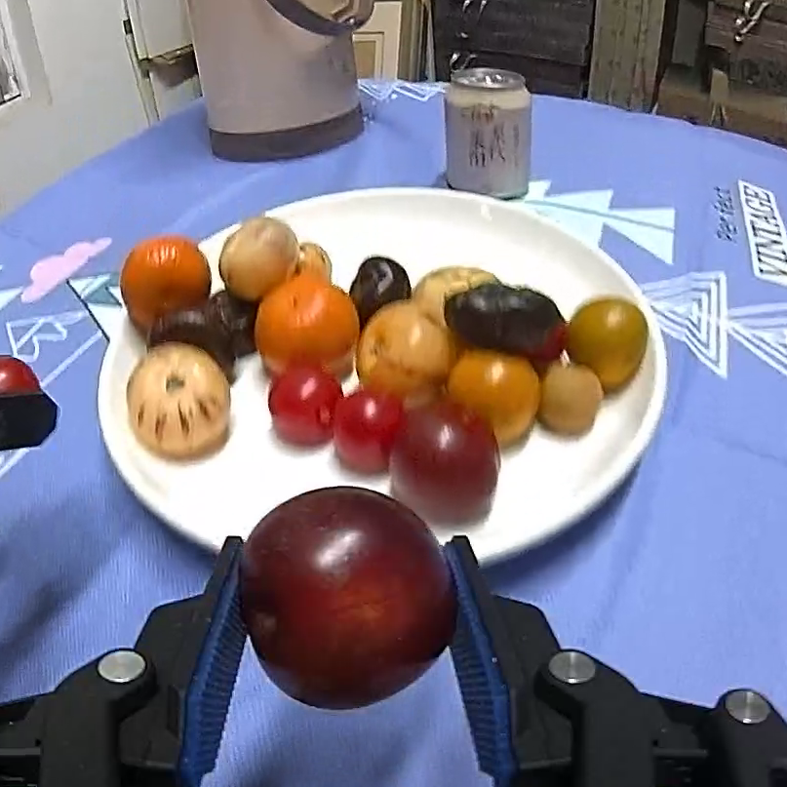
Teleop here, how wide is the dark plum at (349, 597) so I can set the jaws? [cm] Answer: 3.7 centimeters
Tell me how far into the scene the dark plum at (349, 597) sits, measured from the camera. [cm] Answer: 9.2 centimeters
